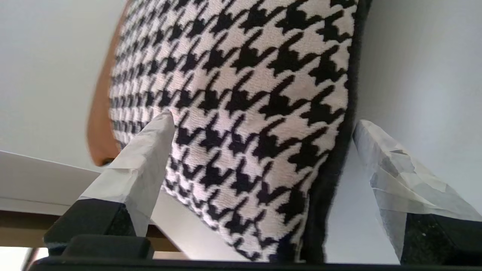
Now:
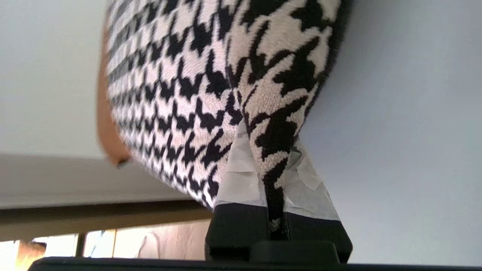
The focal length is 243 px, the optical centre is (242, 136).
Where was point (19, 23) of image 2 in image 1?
[32, 19]
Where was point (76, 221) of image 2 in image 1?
[38, 231]
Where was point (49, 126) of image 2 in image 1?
[34, 126]
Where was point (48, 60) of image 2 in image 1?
[52, 60]
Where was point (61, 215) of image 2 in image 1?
[23, 221]
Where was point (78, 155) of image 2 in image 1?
[58, 161]
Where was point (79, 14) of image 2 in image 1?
[97, 21]
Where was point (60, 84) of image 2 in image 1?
[58, 86]
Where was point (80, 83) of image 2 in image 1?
[79, 88]
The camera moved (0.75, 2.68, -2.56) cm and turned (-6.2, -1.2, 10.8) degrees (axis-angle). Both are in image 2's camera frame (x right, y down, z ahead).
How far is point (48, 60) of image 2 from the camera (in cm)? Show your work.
In image 1: (52, 60)
Lens distortion: small
Corrected for the turn = (52, 60) rotated by (6.2, 1.2, -10.8) degrees = (41, 70)
Shift in y = 70 - 60 = 10 px
Pixels from centre = 70 - 136 = -66 px
Depth = (focal length × move down - pixels from centre × move ahead) / shift = (243 × 2.68 - (-66) × (-2.56)) / 10 = (651.24 - 168.96) / 10 = 482.28 / 10 = 48.2 cm
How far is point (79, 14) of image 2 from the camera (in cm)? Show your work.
In image 1: (97, 21)
Lens distortion: small
Corrected for the turn = (97, 21) rotated by (6.2, 1.2, -10.8) degrees = (74, 20)
Shift in y = 20 - 14 = 6 px, too small to triangulate
Depth ≈ 51.3 cm
